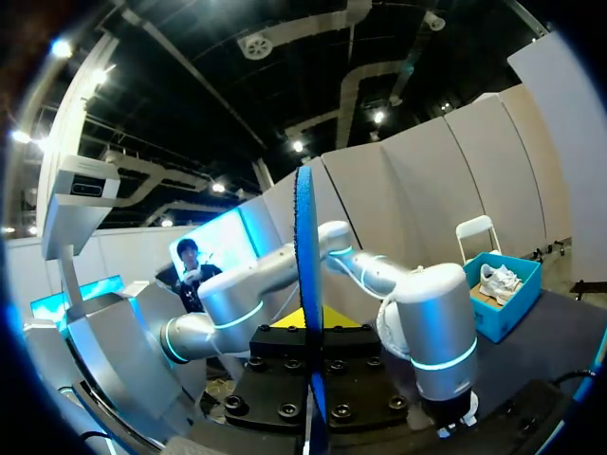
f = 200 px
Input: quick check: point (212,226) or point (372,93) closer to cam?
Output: The closer one is point (212,226).
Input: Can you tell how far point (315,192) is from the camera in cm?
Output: 177 centimeters or so.
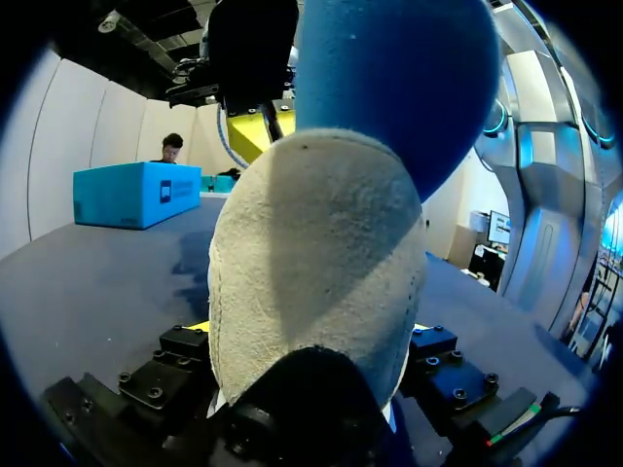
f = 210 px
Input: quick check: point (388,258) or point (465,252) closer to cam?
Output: The closer one is point (388,258).
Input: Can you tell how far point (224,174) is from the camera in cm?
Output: 176 centimeters or so.
